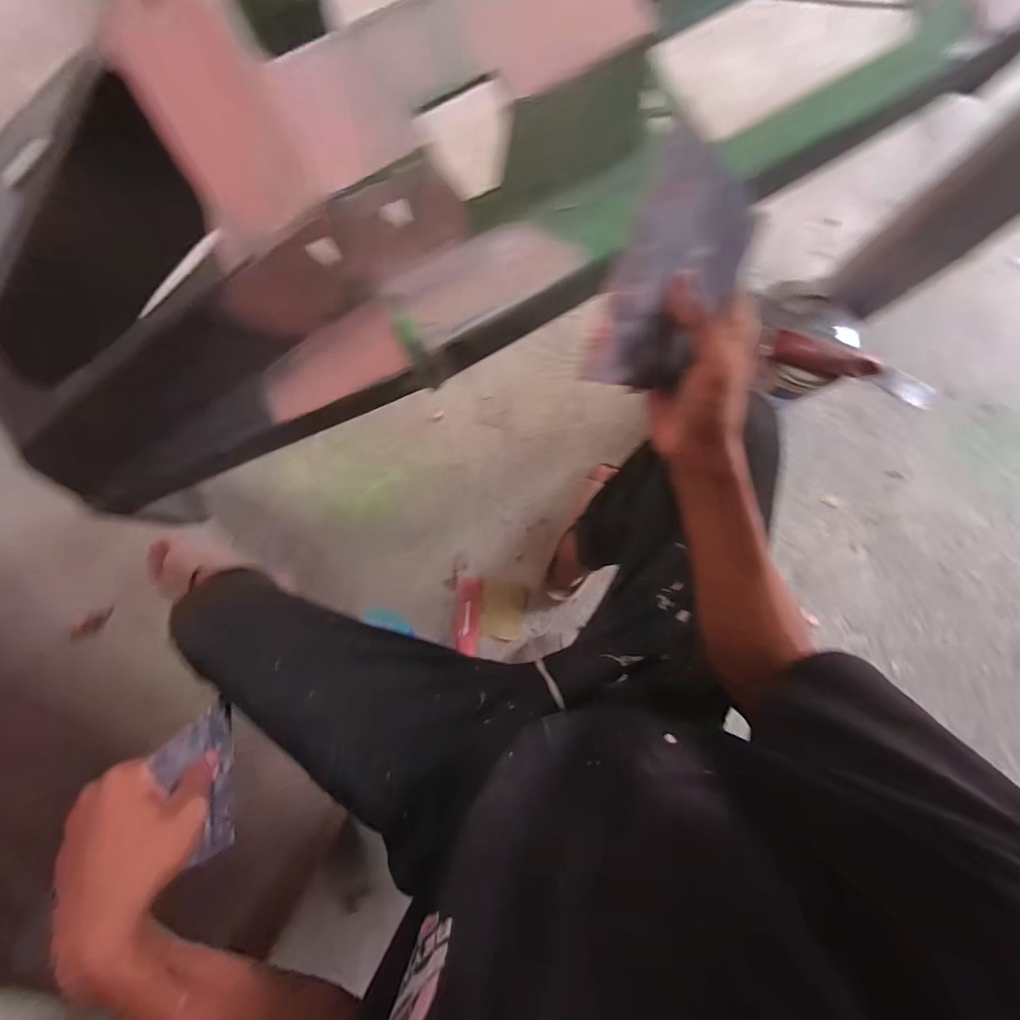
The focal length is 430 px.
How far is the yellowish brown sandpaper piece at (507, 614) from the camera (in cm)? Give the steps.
Opposite edges: (503, 580), (503, 642)
Real size ≈ 12.7 cm
Apparent size = 642 − 580 = 62 px
Depth = focal length × real size ÷ apparent size = 430 × 12.7 ÷ 62 = 88.1 cm
